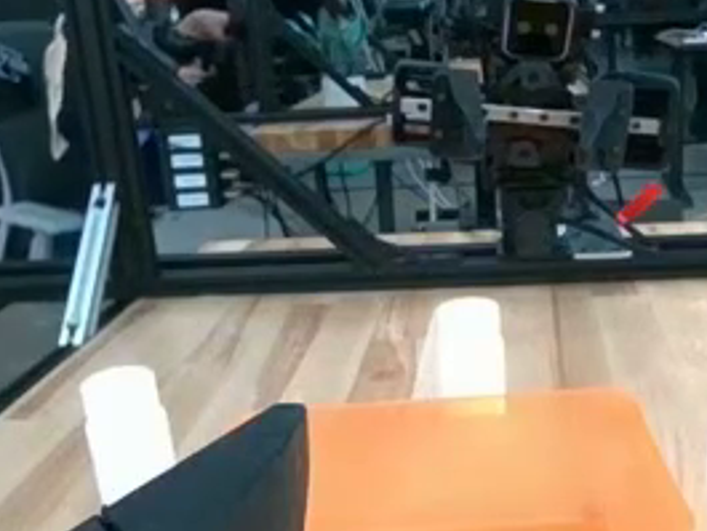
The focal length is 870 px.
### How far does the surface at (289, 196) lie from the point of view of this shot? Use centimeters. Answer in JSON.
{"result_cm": 76.8}

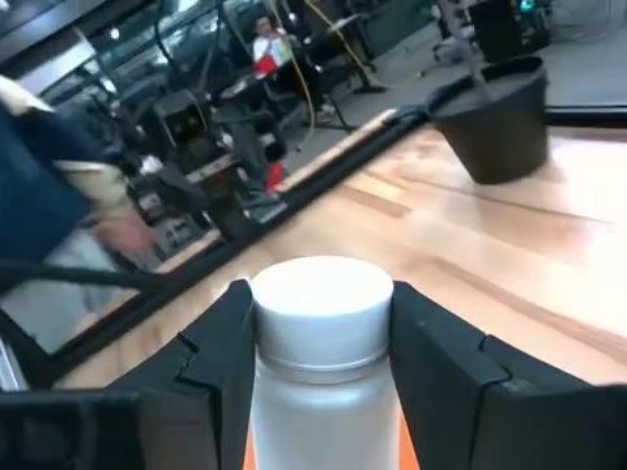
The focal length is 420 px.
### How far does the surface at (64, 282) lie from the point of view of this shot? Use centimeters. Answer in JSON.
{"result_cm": 58.8}

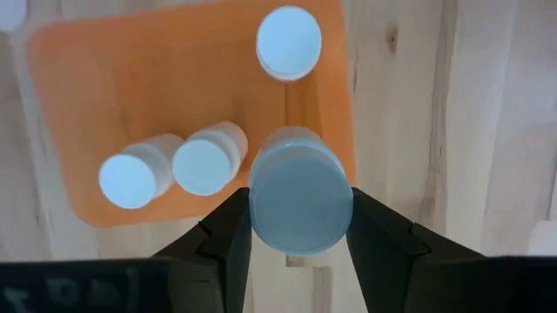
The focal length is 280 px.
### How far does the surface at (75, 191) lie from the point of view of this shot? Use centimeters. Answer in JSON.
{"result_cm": 25.3}

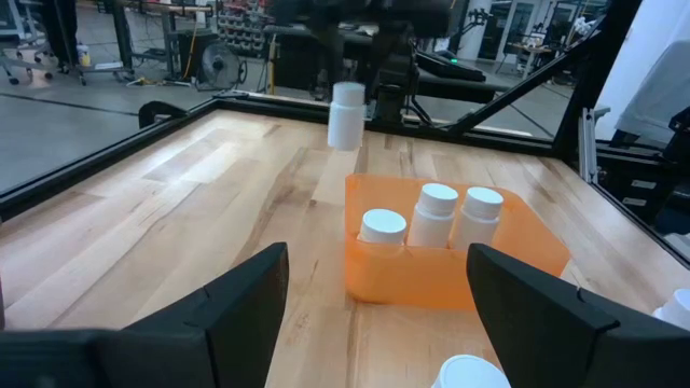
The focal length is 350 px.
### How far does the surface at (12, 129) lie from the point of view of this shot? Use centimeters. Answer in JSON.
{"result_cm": 223.1}

